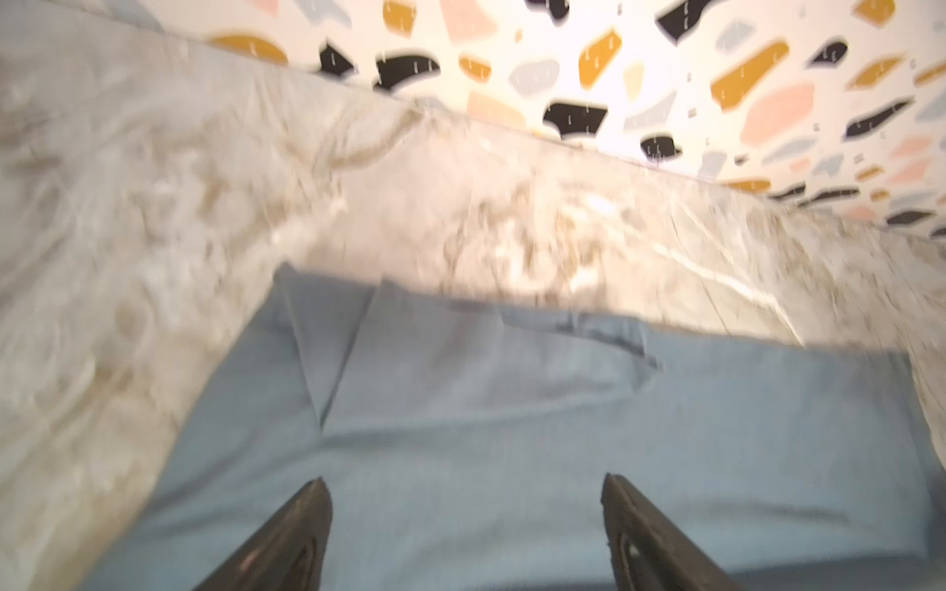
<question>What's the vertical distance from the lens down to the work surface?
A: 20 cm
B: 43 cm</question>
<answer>A</answer>
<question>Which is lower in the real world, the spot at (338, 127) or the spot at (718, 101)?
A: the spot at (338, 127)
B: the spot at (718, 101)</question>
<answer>A</answer>
